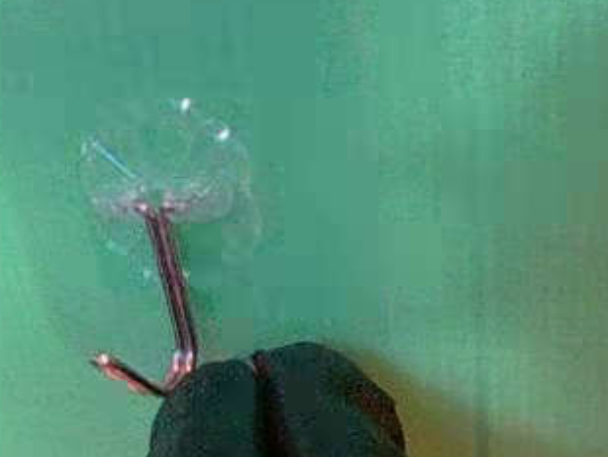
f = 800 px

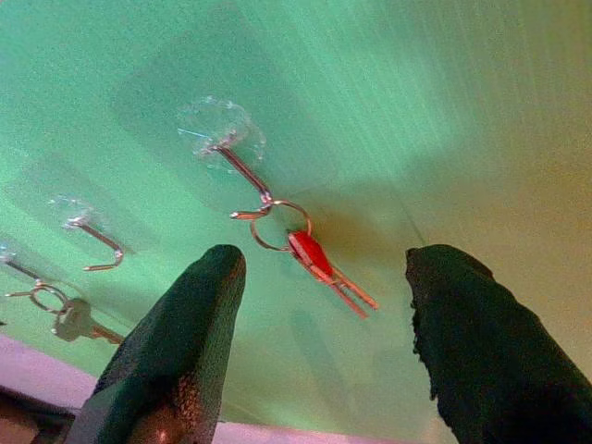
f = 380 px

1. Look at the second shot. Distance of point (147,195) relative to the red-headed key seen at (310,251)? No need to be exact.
63 mm
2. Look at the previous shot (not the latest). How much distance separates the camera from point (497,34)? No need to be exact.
82 mm
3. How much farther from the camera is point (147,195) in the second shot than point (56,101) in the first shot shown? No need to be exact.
34 mm
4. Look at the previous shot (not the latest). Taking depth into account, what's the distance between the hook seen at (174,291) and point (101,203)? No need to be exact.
16 mm
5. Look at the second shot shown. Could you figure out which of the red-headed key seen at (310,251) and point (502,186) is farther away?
The red-headed key seen at (310,251)
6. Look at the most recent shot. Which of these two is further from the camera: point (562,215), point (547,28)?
Point (562,215)
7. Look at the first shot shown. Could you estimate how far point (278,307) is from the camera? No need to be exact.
103 mm
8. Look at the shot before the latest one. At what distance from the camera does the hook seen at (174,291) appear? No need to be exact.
106 mm
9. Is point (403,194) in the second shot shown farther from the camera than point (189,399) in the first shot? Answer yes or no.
Yes
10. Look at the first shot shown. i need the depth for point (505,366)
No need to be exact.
96 mm
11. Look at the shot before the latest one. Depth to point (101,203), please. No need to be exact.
106 mm
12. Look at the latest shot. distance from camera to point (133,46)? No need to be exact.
93 mm
